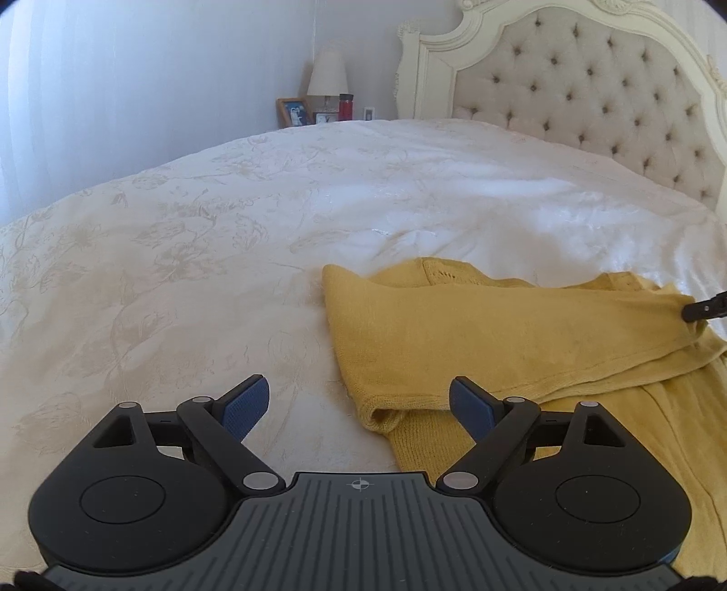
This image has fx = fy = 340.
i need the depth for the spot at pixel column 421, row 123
1057 mm
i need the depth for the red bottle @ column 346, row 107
1270 mm
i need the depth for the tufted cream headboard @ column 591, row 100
940 mm
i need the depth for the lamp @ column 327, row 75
1371 mm
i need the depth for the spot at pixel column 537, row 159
796 mm
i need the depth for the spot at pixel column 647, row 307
251 mm
